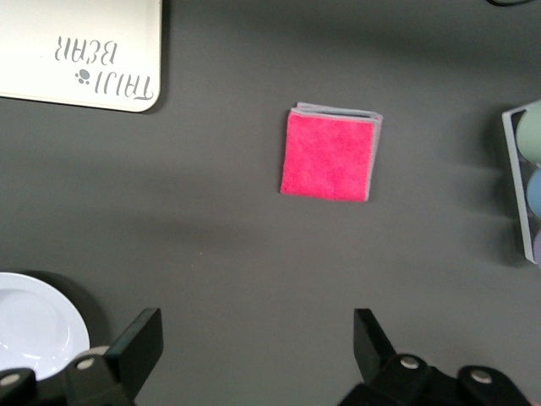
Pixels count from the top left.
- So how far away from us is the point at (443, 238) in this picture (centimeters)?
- 47cm.
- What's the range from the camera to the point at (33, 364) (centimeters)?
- 54cm.
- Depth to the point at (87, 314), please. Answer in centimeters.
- 53cm.
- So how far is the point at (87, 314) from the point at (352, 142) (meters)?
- 0.50m.
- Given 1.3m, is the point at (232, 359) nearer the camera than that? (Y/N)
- Y.
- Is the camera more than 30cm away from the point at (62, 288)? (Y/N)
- Y.
